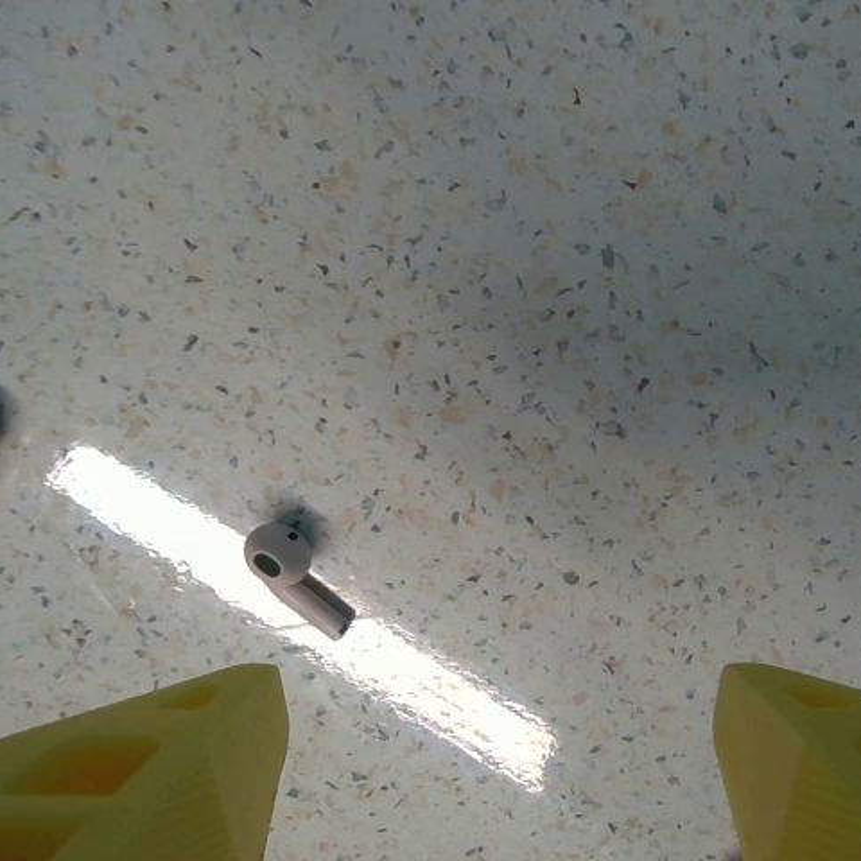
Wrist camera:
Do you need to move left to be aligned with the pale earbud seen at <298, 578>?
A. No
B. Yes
B
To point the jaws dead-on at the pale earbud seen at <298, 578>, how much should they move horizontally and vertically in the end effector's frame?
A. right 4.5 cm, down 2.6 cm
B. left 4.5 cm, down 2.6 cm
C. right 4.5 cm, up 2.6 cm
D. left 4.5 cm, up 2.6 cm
B
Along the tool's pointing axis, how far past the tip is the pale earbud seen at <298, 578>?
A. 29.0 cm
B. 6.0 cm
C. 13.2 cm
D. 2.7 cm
B
